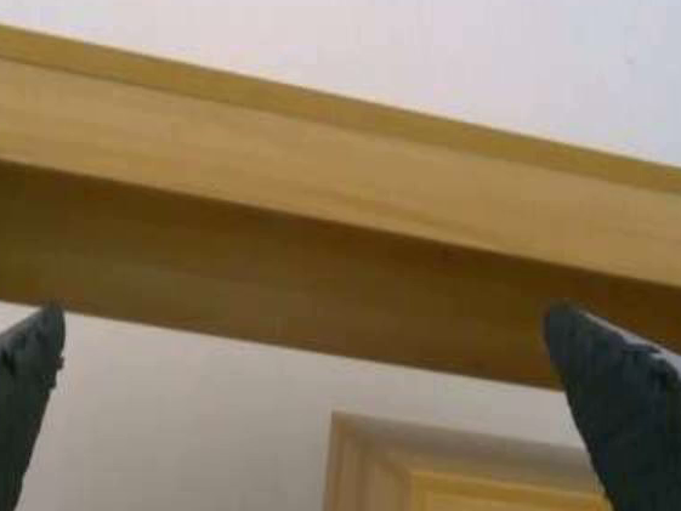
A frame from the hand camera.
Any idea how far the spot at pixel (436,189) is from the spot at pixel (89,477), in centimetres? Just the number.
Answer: 87
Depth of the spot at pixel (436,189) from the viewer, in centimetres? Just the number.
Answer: 59
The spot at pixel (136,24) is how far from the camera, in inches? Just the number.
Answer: 47
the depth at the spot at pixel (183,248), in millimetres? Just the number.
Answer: 891
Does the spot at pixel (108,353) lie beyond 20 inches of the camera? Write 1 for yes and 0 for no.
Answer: 1
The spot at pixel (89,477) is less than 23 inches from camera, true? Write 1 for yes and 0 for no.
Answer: 0
